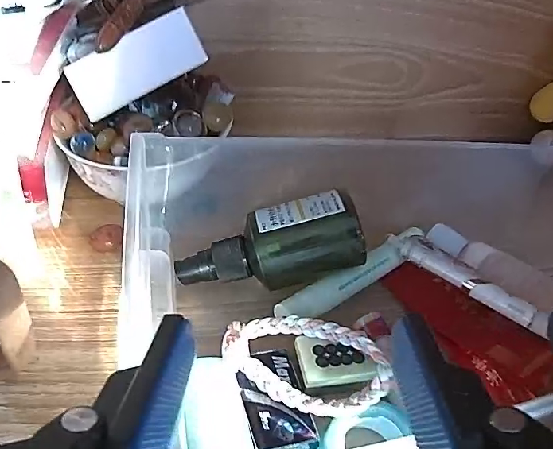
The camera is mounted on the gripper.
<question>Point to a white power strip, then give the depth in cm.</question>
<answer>I'd need a view that shows the white power strip, and this one doesn't.</answer>
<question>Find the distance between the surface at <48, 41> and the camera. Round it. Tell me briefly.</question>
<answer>The surface at <48, 41> is at a depth of 21 cm.</answer>
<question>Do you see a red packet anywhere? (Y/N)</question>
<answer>Y</answer>
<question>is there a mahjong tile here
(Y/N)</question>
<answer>Y</answer>
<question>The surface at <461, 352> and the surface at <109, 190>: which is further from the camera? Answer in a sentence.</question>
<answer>Comparing the surface at <461, 352> with the surface at <109, 190>, the object at greater depth is the surface at <109, 190>.</answer>
